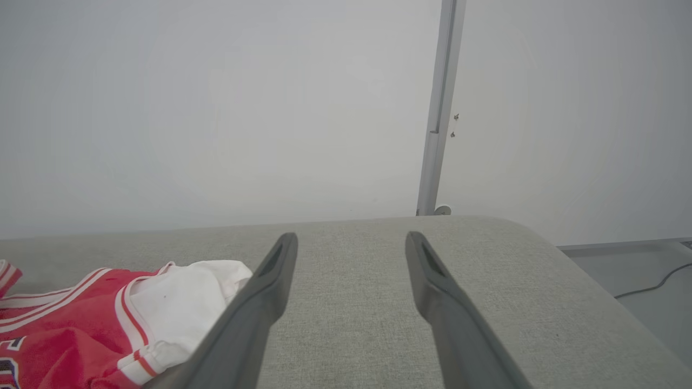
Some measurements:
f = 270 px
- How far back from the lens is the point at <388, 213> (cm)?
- Its depth is about 61.5 cm.
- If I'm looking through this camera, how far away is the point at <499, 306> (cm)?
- I'd estimate 26.9 cm.
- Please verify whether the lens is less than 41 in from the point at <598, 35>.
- Yes
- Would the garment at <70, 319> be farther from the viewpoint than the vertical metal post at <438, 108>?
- No
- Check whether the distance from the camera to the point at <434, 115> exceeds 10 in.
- Yes
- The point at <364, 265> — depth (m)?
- The camera is 0.321 m from the point at <364, 265>.
